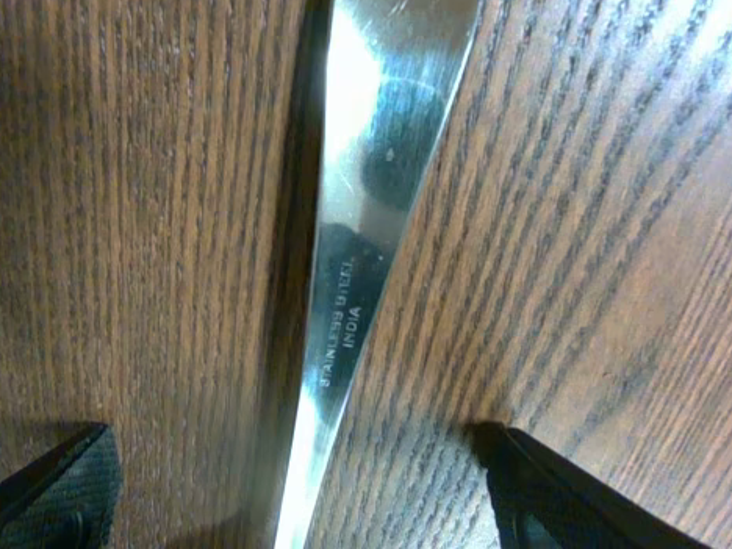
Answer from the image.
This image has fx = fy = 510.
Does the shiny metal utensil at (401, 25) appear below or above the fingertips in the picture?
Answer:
above
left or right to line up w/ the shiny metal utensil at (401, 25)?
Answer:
right
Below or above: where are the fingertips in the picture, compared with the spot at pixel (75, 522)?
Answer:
above
